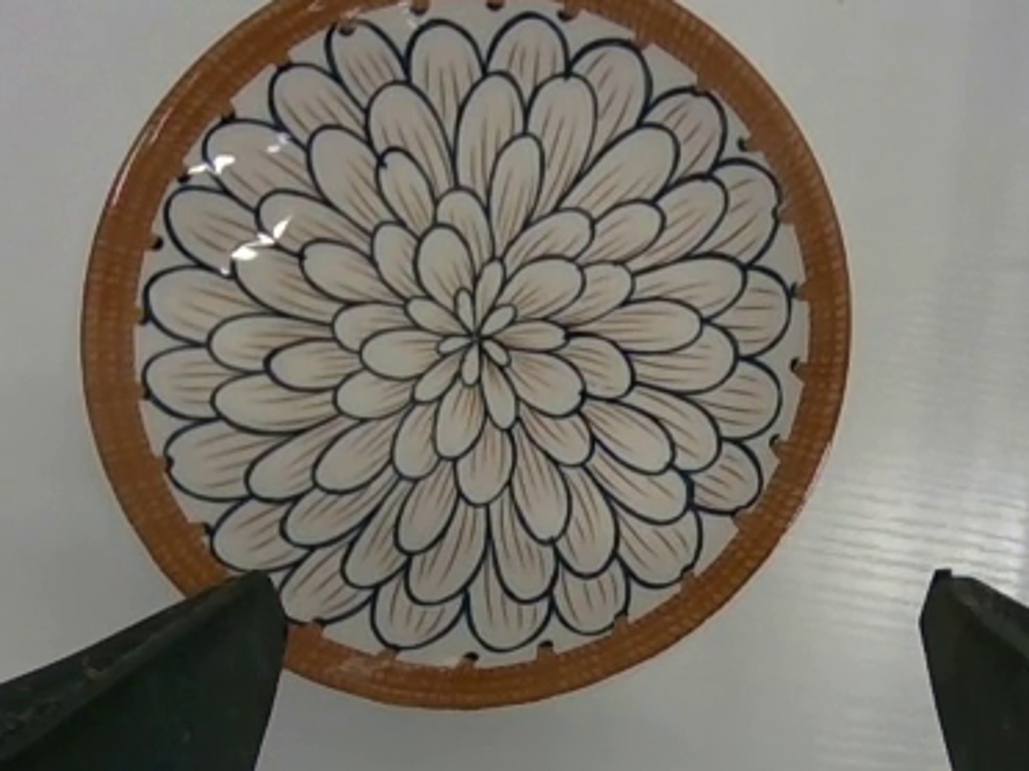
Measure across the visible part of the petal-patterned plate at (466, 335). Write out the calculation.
True span ≈ 20.4 cm
Edge pixels: (164, 105), (772, 543)
Apparent span = √((772 - 164)² + (543 - 105)²) = 749 px
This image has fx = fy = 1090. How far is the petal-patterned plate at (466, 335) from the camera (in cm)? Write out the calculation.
Distance = focal length · true span / apparent span = 1090 · 20.4 / 749 = 29.7 cm
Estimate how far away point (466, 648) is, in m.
0.290
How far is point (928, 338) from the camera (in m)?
0.311
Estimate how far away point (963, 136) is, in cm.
31.5
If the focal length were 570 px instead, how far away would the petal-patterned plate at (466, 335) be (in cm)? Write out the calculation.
Distance = focal length · true span / apparent span = 570 · 20.4 / 749 = 15.5 cm
